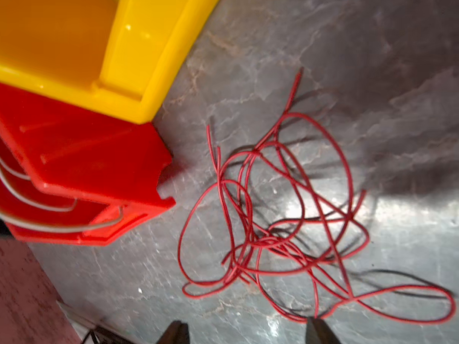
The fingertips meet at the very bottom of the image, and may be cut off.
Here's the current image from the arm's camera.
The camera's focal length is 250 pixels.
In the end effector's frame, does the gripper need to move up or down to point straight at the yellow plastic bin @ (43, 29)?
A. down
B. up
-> B
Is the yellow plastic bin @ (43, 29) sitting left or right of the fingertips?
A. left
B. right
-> A
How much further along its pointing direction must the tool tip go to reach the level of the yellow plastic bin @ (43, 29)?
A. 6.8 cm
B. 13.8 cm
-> A
